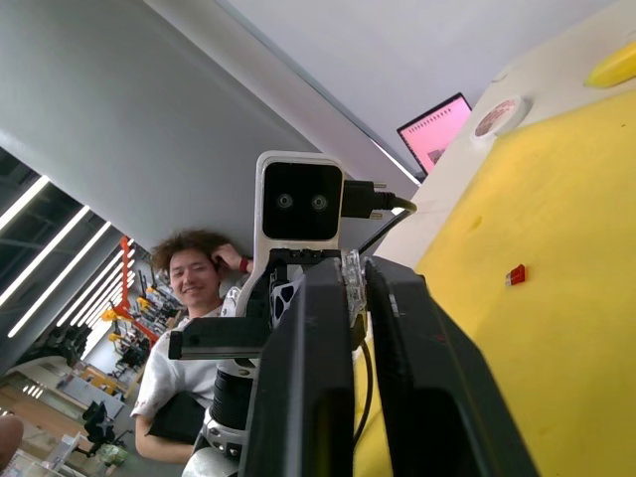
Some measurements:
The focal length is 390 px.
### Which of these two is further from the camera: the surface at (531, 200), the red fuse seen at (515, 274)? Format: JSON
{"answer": "surface at (531, 200)"}

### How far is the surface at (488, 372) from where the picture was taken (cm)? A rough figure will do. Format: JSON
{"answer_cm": 6}

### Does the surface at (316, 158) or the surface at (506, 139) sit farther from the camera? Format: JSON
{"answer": "surface at (506, 139)"}

